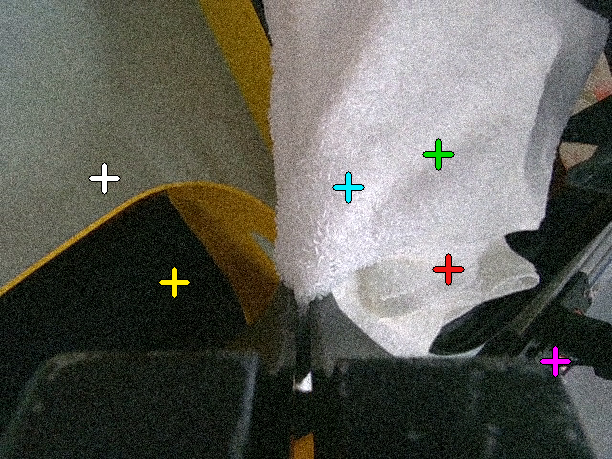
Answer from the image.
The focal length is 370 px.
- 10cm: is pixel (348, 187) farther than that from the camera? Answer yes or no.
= Yes
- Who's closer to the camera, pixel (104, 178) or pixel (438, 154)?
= pixel (438, 154)
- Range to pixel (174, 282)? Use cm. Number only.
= 25.9
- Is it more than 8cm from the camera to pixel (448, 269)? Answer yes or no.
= Yes
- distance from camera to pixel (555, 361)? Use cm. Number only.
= 55.5
